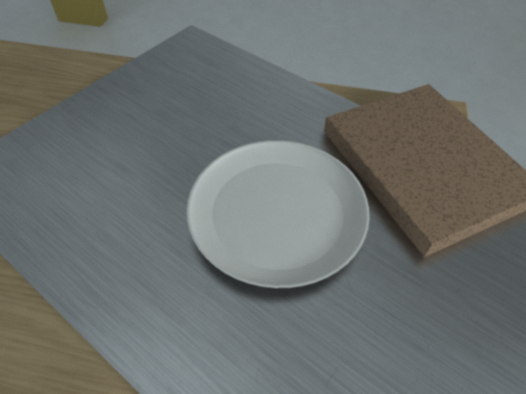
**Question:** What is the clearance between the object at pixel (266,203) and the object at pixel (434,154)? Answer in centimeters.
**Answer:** approx. 1.3 centimeters

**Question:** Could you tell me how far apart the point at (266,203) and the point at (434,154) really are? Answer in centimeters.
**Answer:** approx. 17.1 centimeters

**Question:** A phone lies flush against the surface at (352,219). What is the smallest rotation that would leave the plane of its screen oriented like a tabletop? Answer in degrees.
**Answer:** approx. 22°

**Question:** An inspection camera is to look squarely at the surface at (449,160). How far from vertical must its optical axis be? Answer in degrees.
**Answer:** approx. 0°

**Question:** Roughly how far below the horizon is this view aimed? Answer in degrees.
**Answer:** approx. 52°

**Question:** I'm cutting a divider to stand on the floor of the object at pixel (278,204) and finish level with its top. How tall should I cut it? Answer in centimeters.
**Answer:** approx. 1.1 centimeters

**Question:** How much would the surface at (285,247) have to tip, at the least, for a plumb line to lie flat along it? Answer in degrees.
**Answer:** approx. 90°

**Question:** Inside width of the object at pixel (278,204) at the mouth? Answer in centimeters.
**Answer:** approx. 16.0 centimeters

